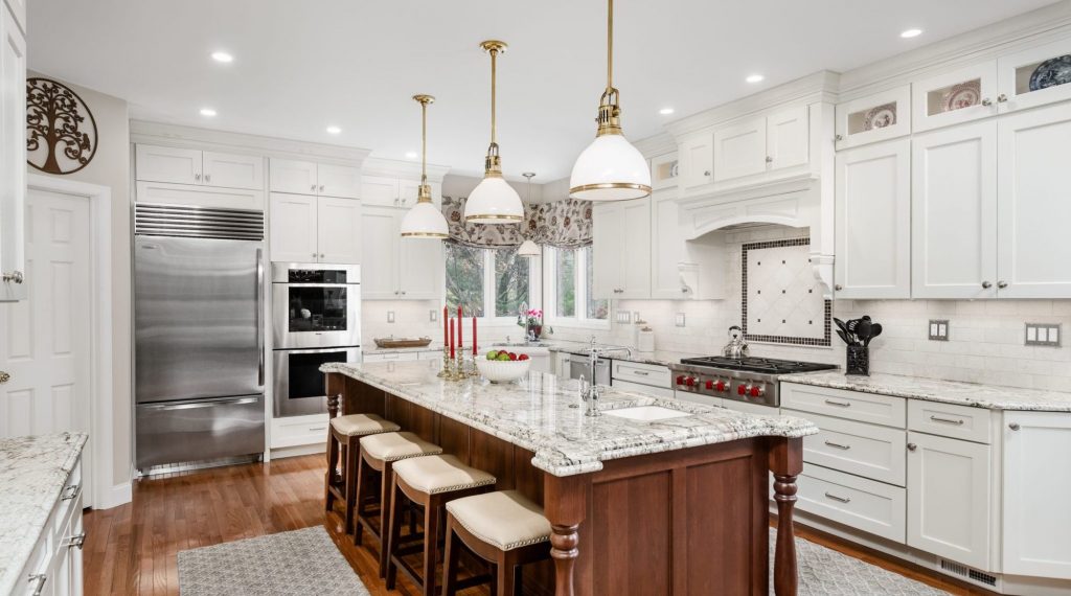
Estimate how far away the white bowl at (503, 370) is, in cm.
307.6
